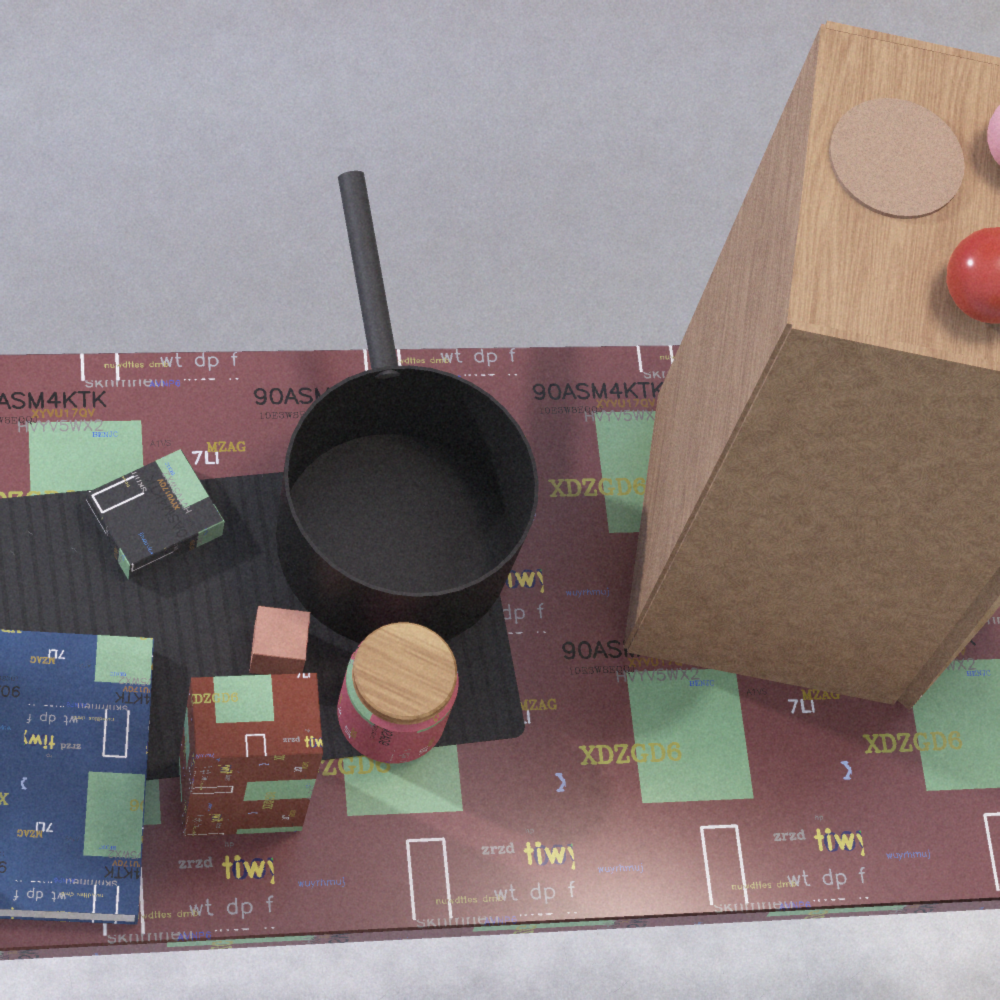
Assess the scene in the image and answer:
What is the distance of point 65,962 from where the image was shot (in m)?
2.95

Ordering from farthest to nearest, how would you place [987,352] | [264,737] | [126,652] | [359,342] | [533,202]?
[359,342] → [533,202] → [126,652] → [264,737] → [987,352]

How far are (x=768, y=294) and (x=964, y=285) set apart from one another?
0.528 feet

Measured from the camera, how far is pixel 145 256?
2738 millimetres

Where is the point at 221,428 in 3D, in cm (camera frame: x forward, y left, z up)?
(233.0, 22.9, 5.9)

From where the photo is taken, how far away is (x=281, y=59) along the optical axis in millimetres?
2454

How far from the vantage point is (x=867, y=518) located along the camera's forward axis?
79.85 inches

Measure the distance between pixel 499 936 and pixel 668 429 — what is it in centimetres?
91.7

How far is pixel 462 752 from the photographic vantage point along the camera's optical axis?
224.1 cm

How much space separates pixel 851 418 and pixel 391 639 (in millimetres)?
445

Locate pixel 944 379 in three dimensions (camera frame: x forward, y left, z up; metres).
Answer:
(1.838, -0.289, 0.078)

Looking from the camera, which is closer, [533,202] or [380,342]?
[380,342]

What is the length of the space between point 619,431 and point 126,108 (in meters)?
0.53

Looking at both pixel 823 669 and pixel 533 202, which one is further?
pixel 533 202

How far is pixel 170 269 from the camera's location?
2765 mm

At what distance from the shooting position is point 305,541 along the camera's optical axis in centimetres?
217.5

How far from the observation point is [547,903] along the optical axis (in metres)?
2.20

